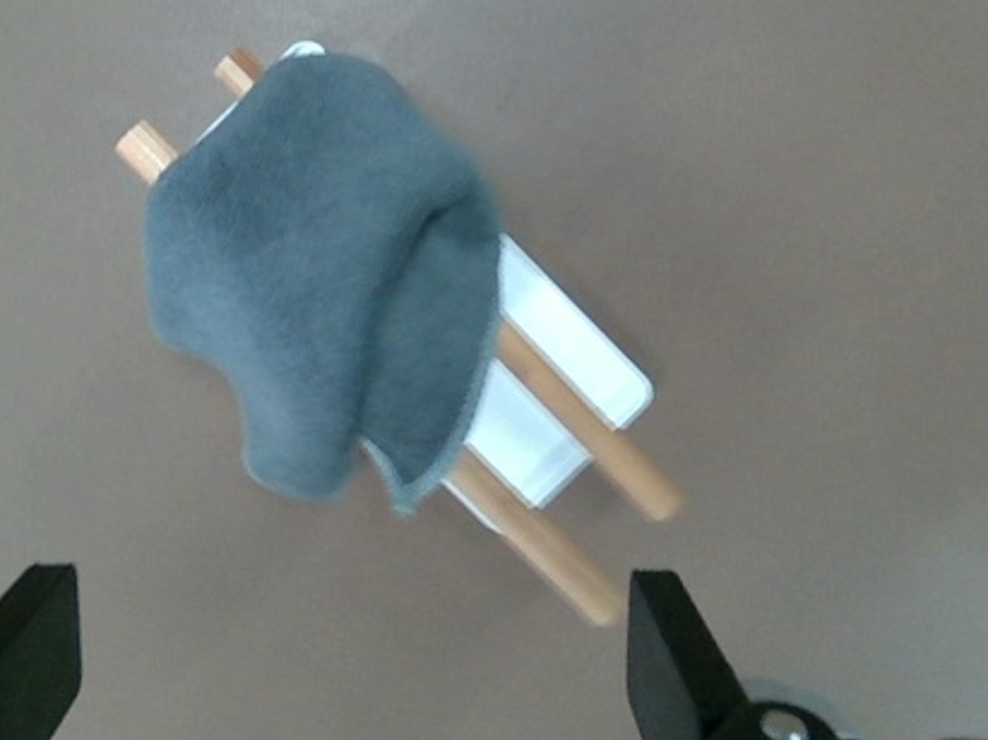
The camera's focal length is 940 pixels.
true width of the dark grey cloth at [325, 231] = 13cm.
